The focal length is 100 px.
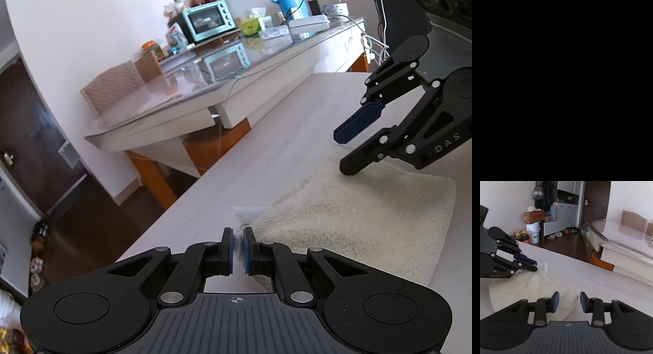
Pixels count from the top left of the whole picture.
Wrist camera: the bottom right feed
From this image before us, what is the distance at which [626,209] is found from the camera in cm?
118.9

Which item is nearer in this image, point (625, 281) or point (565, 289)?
point (565, 289)

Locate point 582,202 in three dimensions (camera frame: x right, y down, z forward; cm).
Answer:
(56.0, -228.9, 291.4)

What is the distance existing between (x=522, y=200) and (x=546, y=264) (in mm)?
2130

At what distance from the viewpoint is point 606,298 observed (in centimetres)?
18.9

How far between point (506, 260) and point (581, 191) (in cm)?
364.0

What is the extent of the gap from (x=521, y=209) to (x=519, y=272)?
82.41 inches

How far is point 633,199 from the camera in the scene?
1.028m

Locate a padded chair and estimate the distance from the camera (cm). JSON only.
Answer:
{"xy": [634, 219], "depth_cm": 107.2}

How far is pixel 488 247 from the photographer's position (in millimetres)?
148

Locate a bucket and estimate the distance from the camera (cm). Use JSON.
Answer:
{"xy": [533, 234], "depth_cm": 196.4}

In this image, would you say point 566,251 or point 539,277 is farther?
point 566,251

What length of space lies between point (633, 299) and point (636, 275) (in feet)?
0.277

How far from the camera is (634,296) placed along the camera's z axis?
19.2 centimetres

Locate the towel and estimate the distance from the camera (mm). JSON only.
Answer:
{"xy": [518, 288], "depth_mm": 173}

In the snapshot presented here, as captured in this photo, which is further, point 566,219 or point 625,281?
point 566,219

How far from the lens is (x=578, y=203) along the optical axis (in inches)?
114.39

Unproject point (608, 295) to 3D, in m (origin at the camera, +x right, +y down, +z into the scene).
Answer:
(0.092, 0.061, 0.197)

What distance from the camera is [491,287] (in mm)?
160

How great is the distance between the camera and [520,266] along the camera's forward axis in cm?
19.3
